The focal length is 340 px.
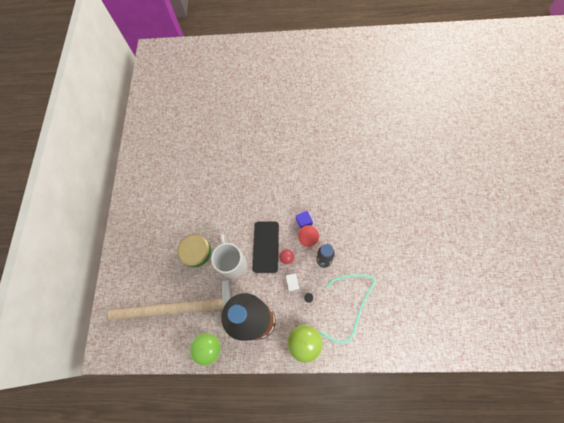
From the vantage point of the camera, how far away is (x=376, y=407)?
146.8 centimetres

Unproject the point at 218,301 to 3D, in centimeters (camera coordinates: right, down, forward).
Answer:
(-16.2, 22.9, 87.3)

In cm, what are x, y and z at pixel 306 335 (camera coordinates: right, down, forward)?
(5.6, 28.4, 78.7)

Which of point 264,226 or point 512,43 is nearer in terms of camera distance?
point 264,226

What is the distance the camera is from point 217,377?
1.543 metres

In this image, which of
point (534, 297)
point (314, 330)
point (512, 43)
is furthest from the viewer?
point (512, 43)

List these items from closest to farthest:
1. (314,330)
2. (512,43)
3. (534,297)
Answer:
(314,330), (534,297), (512,43)

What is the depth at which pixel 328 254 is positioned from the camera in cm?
80.7

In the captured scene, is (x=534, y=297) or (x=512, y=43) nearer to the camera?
(x=534, y=297)

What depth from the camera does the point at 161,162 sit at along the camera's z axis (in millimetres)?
1050

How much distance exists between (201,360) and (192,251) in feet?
0.890

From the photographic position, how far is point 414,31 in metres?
1.169

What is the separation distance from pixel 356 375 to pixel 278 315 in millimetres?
855

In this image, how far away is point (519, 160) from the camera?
985mm

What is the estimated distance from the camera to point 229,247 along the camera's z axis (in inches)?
34.92

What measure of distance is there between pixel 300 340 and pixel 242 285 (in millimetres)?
217

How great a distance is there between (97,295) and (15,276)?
0.716 ft

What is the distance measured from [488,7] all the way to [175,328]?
2.616 metres

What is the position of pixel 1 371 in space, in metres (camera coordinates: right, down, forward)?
(-0.568, 0.323, 0.694)

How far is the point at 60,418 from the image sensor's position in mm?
1523

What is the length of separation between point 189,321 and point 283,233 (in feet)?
1.097

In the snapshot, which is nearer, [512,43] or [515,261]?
[515,261]

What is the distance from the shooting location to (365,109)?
107.3 cm
